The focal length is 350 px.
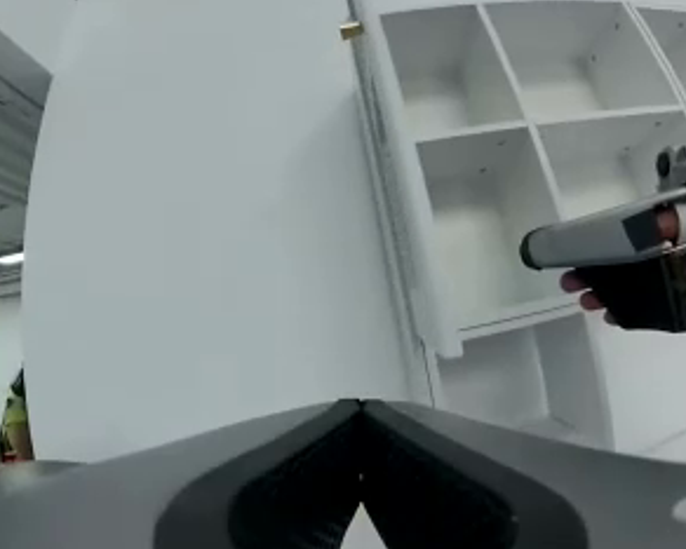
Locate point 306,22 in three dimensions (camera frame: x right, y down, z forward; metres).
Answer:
(-0.115, -0.749, 0.897)

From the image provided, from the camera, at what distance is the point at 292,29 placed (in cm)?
89.9

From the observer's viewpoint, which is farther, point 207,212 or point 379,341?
point 207,212

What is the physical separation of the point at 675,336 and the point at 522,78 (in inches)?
31.03

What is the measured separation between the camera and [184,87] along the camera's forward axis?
3.007 ft

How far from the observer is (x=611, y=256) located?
0.575 ft

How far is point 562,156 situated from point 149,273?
1.047 meters

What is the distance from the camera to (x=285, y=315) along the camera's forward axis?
2.630ft

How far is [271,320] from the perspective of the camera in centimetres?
80.4

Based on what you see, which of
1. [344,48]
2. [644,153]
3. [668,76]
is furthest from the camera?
[344,48]

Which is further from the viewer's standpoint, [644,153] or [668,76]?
[644,153]

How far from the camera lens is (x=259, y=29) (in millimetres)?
914

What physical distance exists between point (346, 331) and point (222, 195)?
0.457 meters

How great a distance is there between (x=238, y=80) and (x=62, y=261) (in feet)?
2.436

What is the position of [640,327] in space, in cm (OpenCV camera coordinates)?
(21.2, 4.3, 20.9)

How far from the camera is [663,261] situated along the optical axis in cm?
18.4

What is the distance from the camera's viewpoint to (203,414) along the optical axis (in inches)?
31.30

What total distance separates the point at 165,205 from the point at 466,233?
2.510ft

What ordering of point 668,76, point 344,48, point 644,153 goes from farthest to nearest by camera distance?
point 344,48, point 644,153, point 668,76

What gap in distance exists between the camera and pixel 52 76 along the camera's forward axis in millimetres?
1019

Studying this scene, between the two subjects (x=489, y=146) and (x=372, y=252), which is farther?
(x=372, y=252)

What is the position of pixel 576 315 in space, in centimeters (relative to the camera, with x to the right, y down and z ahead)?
(38.6, 7.5, 52.4)

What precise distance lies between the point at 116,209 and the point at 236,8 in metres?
0.744
